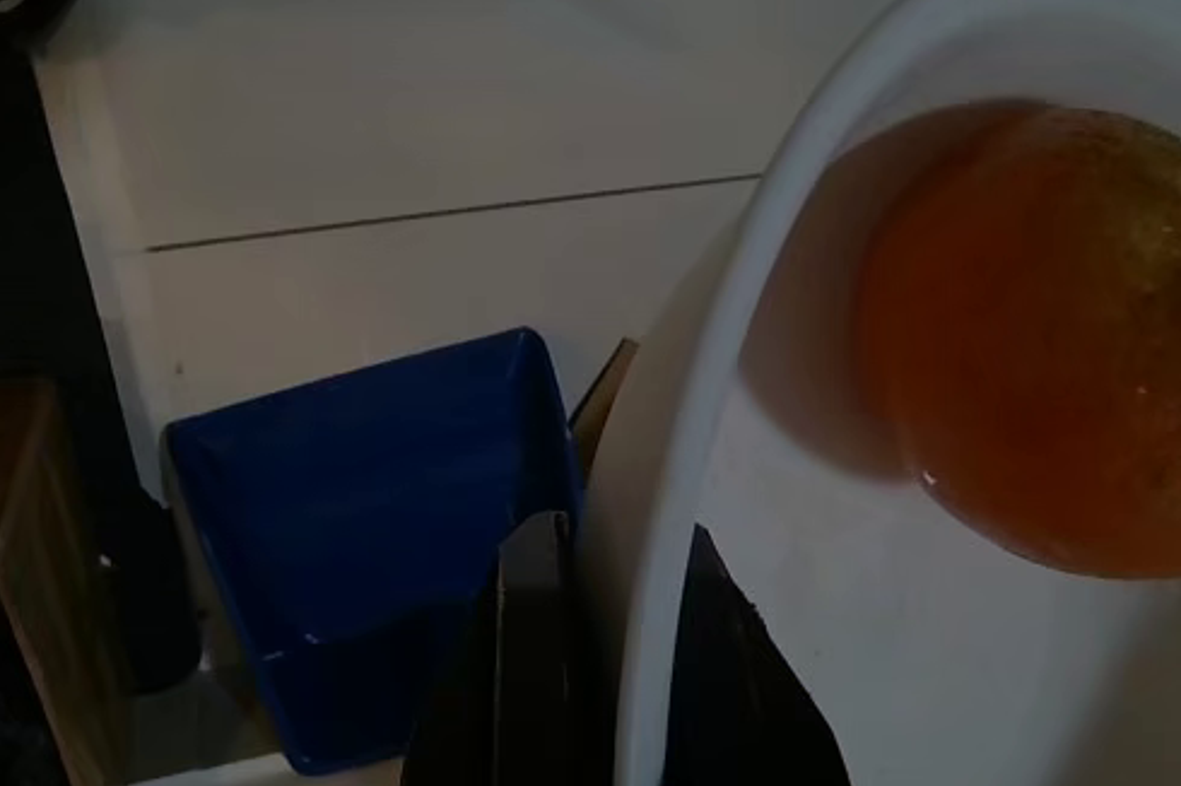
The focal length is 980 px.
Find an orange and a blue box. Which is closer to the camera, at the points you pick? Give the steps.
Orange: at (1073, 377), depth ≈ 10.8 cm
Blue box: at (360, 517), depth ≈ 82.2 cm
Compare the depths: 10.8 < 82.2
Closer to the camera: orange
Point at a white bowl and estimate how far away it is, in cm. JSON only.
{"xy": [762, 266], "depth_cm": 7.3}
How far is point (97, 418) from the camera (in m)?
0.706
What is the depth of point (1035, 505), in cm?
11.4
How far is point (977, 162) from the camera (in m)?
0.121
